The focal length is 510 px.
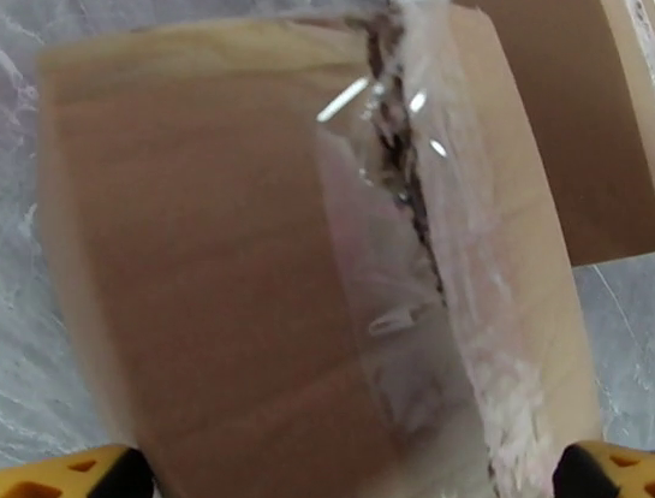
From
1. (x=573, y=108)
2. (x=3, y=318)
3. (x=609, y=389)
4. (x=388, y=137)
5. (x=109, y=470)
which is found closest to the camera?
(x=109, y=470)

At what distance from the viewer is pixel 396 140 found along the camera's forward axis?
0.360ft

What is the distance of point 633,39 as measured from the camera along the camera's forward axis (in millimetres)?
228

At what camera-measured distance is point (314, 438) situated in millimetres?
96

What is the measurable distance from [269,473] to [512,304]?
73 mm

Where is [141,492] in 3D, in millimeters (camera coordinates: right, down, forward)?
(-39, 50, 89)

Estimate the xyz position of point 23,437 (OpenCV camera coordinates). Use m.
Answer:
(-0.145, 0.090, 0.192)

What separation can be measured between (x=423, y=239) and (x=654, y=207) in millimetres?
167

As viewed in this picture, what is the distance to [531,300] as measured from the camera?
0.129 meters

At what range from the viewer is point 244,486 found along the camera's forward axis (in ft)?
0.288

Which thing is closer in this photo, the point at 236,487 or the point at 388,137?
the point at 236,487

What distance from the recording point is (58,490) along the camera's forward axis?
0.070 meters

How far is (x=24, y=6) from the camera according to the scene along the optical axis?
211 millimetres

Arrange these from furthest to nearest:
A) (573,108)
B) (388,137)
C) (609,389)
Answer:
(609,389)
(573,108)
(388,137)

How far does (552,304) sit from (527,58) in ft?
0.598

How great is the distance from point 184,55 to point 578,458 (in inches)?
4.31

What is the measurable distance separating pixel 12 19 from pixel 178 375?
23.8cm

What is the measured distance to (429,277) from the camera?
11.1cm

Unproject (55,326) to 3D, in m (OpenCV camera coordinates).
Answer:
(-0.128, 0.037, 0.211)

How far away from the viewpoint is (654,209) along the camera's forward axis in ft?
0.677

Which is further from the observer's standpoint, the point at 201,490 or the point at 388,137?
the point at 388,137

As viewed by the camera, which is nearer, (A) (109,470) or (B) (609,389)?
(A) (109,470)

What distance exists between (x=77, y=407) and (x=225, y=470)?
0.163 m
